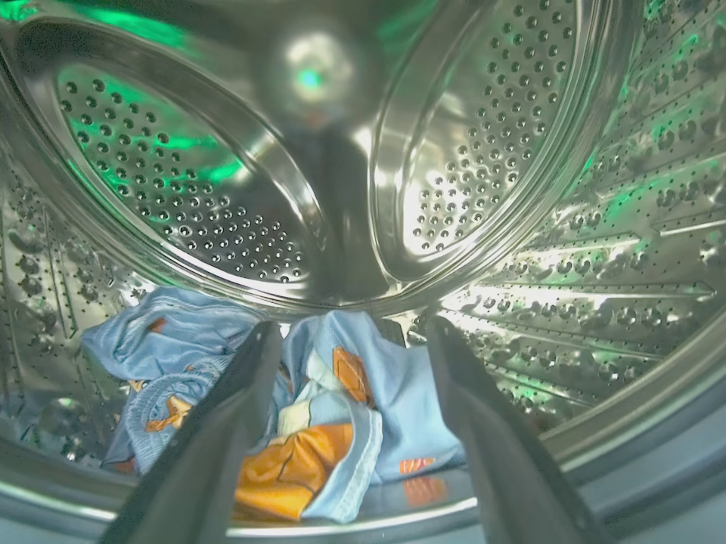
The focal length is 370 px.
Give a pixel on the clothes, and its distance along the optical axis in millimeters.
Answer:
(341, 422), 165 millimeters

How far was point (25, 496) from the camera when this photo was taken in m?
0.14

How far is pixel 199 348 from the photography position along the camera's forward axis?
0.23 m

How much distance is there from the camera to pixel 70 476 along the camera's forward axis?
0.16m

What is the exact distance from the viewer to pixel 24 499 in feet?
0.46

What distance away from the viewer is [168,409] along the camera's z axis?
0.646 feet

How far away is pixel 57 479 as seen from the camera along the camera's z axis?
0.509 feet

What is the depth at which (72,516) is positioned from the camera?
0.461 feet
